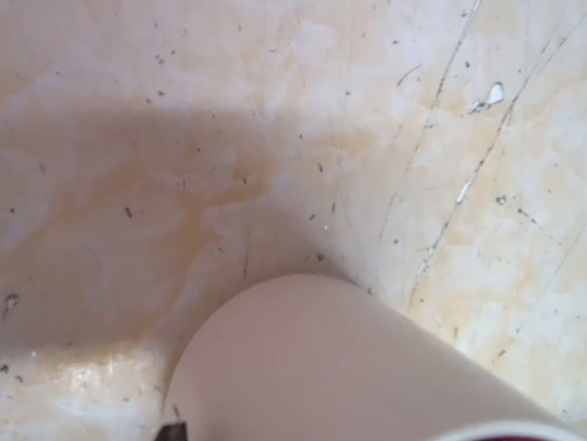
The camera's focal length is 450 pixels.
the surface at column 101, row 336 z-depth: 13 cm
nearer the camera, the surface at column 384, row 260 or the surface at column 175, row 120: The surface at column 175, row 120
straight-line distance the surface at column 440, row 58 to the surface at column 417, row 193: 4 cm
depth excess of the surface at column 417, row 193 over the surface at column 146, row 303: 3 cm
the surface at column 420, row 50 camera distance: 15 cm
the surface at column 440, row 58 camera range: 15 cm
